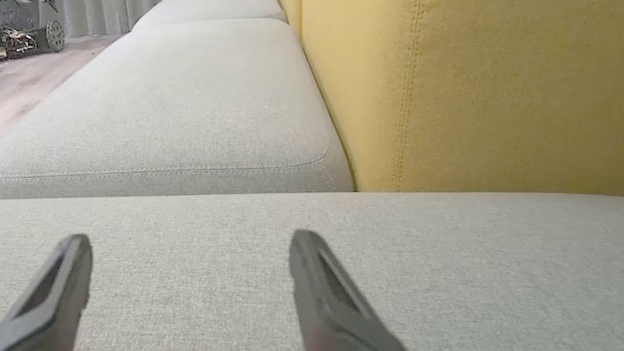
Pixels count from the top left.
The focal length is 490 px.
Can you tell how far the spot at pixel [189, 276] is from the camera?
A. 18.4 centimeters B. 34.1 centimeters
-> B
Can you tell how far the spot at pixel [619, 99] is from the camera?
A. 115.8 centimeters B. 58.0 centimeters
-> B
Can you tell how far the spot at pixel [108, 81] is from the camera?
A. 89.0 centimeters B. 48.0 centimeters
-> A
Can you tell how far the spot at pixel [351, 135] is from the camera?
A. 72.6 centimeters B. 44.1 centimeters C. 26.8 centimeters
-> A
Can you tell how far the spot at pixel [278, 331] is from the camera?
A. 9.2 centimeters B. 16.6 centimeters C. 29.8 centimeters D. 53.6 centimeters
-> C
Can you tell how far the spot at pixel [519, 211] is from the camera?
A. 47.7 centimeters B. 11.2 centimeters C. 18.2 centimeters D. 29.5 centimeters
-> A
